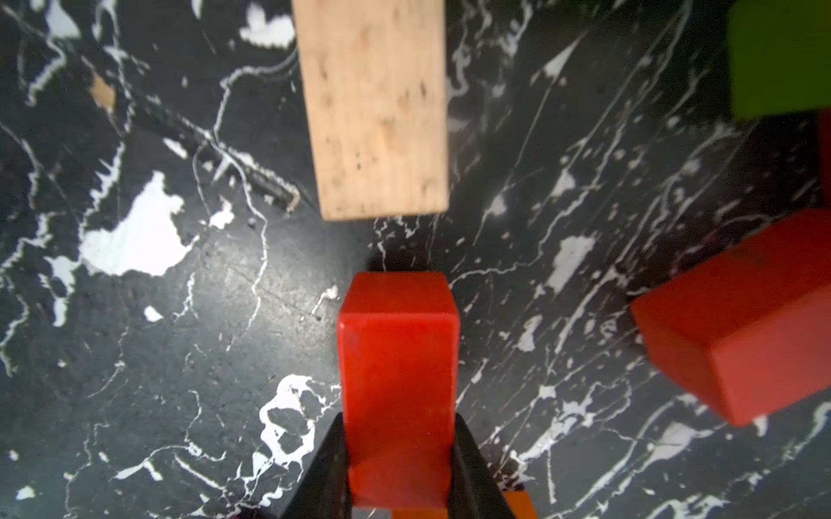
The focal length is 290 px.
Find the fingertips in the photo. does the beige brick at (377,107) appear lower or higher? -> The beige brick at (377,107) is higher in the photo.
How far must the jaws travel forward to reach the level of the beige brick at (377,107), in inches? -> Something like 0.4 in.
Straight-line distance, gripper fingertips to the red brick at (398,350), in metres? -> 0.039 m, roughly.
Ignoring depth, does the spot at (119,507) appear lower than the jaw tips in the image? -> Yes.
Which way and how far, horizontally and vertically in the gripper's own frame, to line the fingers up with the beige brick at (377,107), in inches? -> Move 0.3 in to the left and 3.5 in up.
